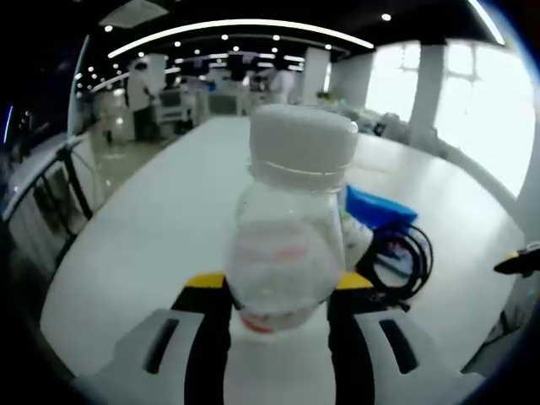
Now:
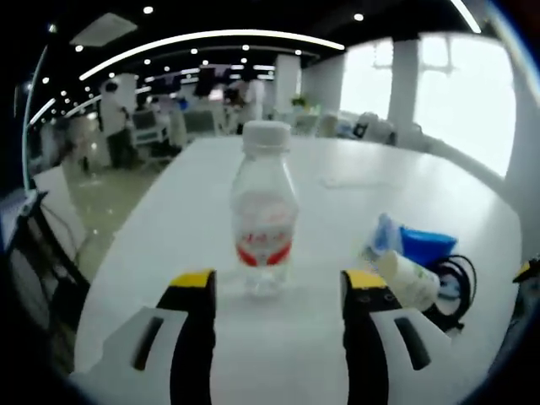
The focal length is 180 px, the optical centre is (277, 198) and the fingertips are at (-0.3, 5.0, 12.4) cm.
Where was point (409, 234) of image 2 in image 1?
[358, 195]
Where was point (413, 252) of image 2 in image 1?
[361, 213]
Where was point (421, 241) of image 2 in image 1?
[371, 205]
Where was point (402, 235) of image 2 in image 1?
[347, 193]
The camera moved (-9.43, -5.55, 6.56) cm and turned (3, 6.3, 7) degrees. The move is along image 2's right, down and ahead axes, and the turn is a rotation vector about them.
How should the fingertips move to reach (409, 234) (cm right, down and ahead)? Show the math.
Match in image 1: (358, 195)
Lens distortion: too large to triangulate
Estimated depth ≈ 19.9 cm
Right of the camera ≈ 18.7 cm
Down from the camera ≈ 5.1 cm
Offset = (right, down, depth) - fingertips = (18.7, 5.1, 19.9) - (-0.3, 5.0, 12.4) = (19.0, 0.1, 7.5) cm
Would the fingertips close on that exact spot? no
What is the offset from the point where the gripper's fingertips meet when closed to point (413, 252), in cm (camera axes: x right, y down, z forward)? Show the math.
Match in image 1: (361, 213)
Lens distortion: too large to triangulate
Estimated depth ≈ 19.4 cm
Right of the camera ≈ 19.7 cm
Down from the camera ≈ 7.8 cm
Offset = (right, down, depth) - fingertips = (19.7, 7.8, 19.4) - (-0.3, 5.0, 12.4) = (20.0, 2.8, 7.0) cm
Would the fingertips close on that exact spot? no
